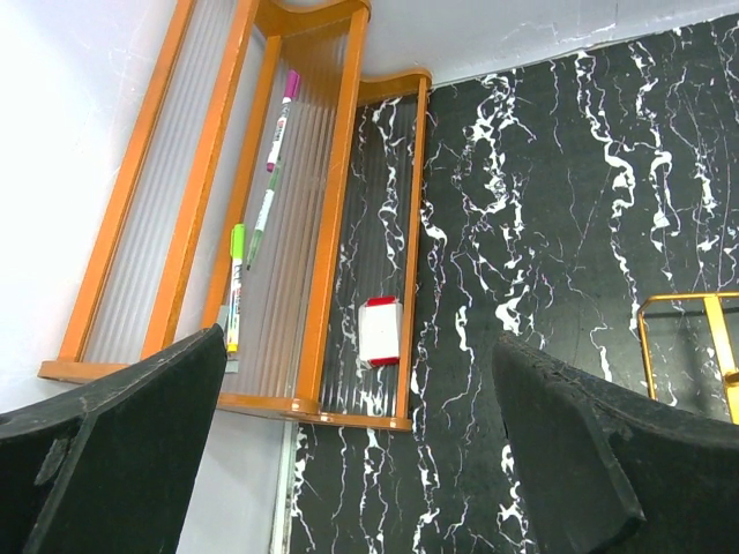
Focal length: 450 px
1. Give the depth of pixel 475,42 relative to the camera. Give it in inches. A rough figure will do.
24
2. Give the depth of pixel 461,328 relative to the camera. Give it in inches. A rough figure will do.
20
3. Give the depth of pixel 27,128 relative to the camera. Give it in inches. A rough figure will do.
13
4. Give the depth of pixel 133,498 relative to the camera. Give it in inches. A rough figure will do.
4
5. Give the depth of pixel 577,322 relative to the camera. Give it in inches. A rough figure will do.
19
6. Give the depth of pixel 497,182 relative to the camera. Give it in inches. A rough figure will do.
22
